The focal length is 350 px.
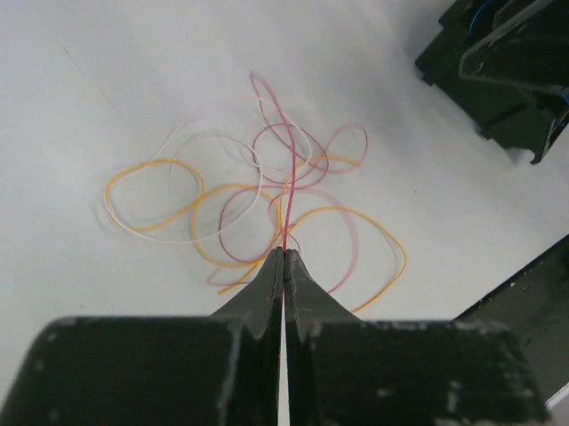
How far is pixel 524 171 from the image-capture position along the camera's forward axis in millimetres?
397

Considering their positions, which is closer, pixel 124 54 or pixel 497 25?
pixel 497 25

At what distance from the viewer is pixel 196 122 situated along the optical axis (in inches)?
14.17

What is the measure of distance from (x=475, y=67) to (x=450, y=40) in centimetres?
16.7

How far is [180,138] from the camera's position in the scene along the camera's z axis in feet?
1.168

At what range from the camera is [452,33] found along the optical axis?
12.64 inches

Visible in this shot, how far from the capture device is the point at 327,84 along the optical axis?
381 millimetres

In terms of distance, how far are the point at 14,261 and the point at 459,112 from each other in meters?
0.487

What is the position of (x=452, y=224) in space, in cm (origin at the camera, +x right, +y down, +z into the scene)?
(18.2, 1.0, 38.0)

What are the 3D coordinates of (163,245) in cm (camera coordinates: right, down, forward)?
(-12.3, 2.9, 34.1)

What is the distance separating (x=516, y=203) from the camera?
39.1 cm

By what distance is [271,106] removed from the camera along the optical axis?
371 millimetres

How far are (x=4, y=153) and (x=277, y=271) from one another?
1.175 ft

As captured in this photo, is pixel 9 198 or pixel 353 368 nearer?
pixel 353 368

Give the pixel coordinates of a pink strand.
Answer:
(293,158)

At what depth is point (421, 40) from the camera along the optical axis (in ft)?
1.317

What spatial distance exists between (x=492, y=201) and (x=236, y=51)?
1.081 ft

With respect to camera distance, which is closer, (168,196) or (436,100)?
(168,196)
